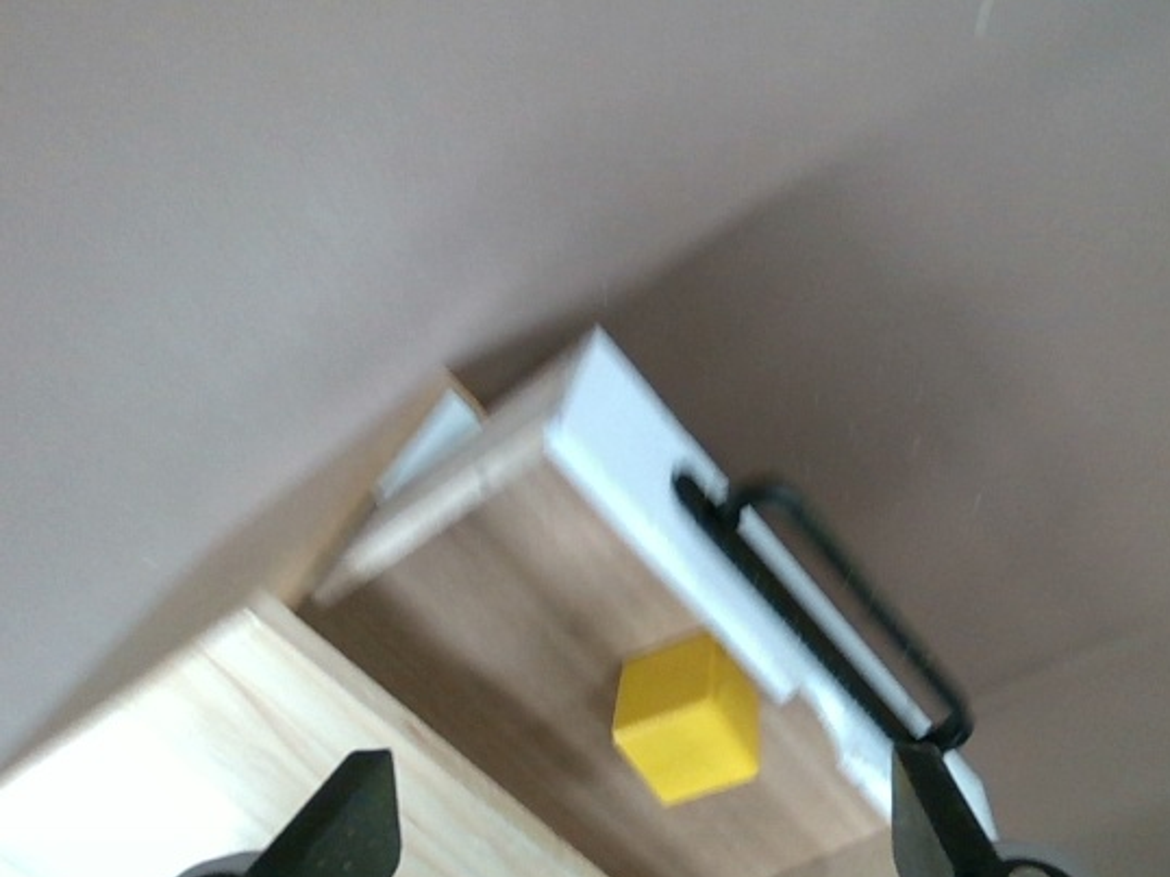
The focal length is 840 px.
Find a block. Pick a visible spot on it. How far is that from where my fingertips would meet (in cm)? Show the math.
Where the fingertips would meet: at (645, 760), depth ≈ 16.4 cm
Block: at (688, 706), depth ≈ 38.2 cm
Forward = object depth - fingertip depth = 38.2 - 16.4 = 21.8 cm
Right of the fingertips ≈ 0.5 cm
Down from the fingertips ≈ 5.5 cm
Distance = √(forward² + right² + down²) = √(21.8² + 0.5² + 5.5²) = 22.5 cm
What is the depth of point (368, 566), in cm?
32.2
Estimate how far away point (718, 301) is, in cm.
45.2
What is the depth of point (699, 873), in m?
0.49
